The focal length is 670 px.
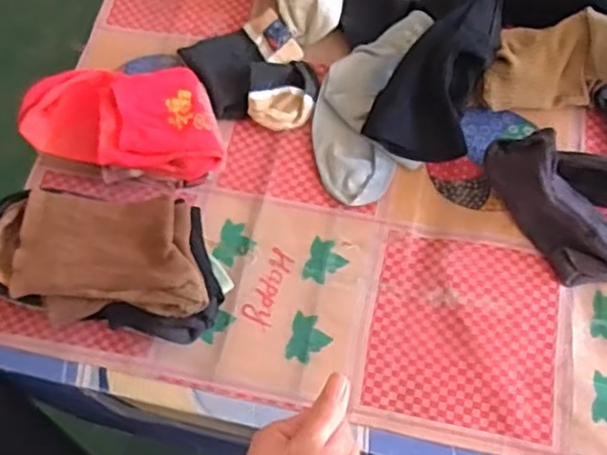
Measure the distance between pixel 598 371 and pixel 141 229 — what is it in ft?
1.233

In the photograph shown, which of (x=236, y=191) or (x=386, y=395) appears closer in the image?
(x=386, y=395)

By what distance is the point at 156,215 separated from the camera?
526 millimetres

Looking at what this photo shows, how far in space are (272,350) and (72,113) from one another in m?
0.280

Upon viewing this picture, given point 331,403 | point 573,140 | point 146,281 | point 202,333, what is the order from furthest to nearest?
point 573,140 > point 202,333 > point 146,281 > point 331,403

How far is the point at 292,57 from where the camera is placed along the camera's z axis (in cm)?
64.5

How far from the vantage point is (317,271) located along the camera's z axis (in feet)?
1.904

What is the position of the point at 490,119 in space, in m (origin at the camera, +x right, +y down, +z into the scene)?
(0.176, -0.102, 0.638)

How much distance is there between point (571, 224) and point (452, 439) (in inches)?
7.64

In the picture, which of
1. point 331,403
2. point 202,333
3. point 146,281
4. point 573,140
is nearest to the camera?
point 331,403

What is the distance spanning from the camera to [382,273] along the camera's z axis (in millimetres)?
579

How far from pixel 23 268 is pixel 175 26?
12.06 inches

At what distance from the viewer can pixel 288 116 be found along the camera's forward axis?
626 millimetres

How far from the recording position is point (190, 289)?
0.501 m

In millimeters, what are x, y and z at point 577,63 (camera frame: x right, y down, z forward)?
(246, -147, 608)

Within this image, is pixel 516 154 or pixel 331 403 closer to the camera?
pixel 331 403

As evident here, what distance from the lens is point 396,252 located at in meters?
0.585

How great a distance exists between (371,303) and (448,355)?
0.241 feet

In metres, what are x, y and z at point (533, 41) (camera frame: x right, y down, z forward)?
(0.211, -0.170, 0.618)

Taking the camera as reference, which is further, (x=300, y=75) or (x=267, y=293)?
(x=300, y=75)

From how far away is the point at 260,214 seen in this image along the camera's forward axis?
602 mm

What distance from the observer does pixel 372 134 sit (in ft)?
1.966

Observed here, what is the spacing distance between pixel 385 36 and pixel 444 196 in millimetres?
166
